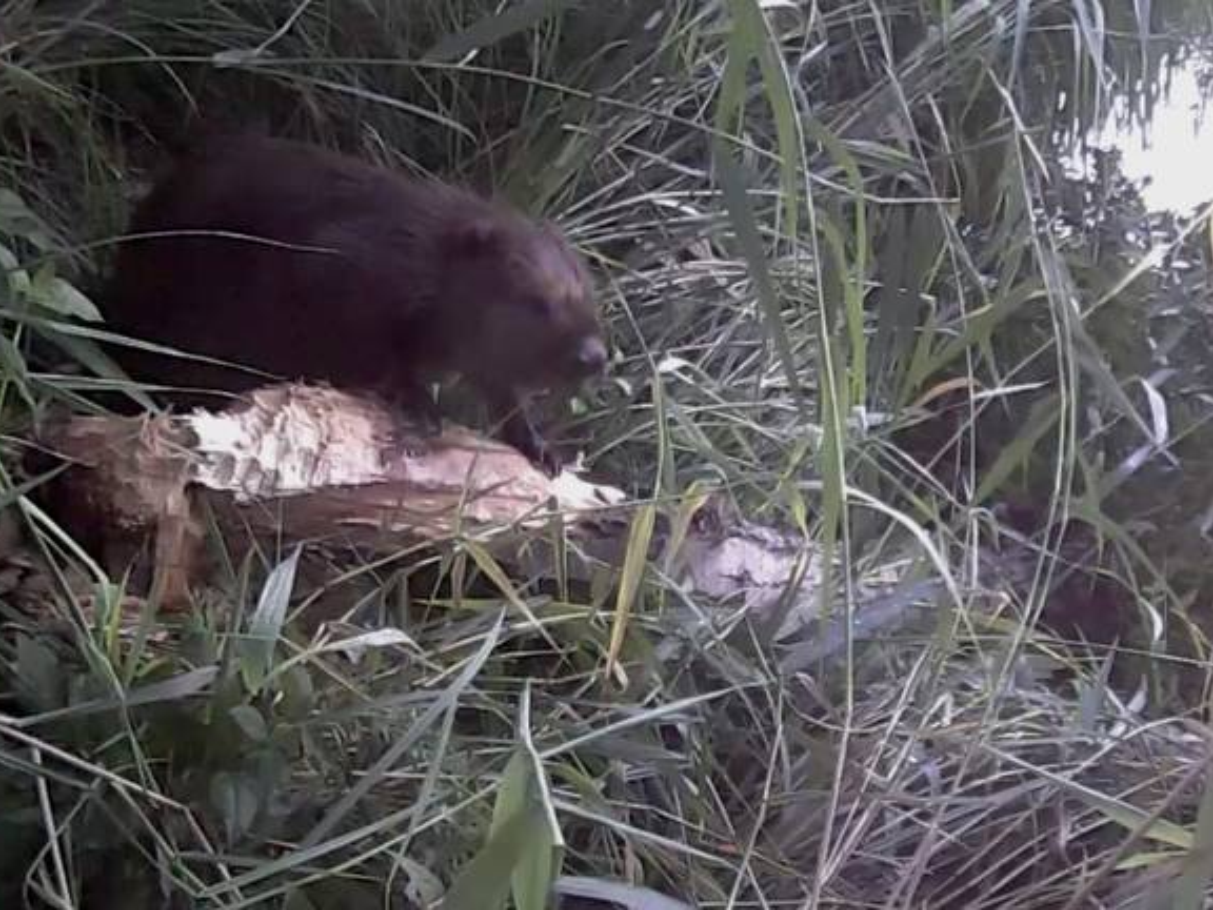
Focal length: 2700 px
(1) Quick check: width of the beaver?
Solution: 0.30 meters.
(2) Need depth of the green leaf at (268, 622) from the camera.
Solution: 2.85 meters.
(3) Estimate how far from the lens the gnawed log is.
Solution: 3.24 meters.
